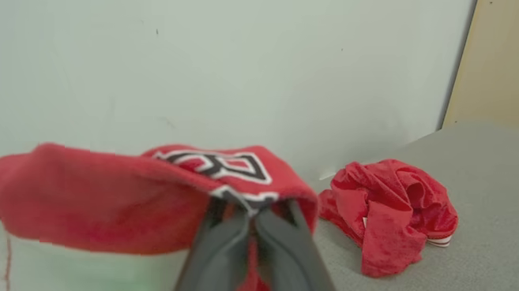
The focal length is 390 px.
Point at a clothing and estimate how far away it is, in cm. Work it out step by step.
Position in the image: (387, 203)
Edge pixels: (353, 163), (420, 253)
Span in the image = √((420 − 353)² + (253 − 163)²) = 112 px
True span ≈ 15.5 cm
Depth = focal length × true span / span in the image = 390 × 15.5 / 112 = 54.0 cm
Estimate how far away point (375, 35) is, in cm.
111.4
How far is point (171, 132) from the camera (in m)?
0.734
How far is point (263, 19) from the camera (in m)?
0.803
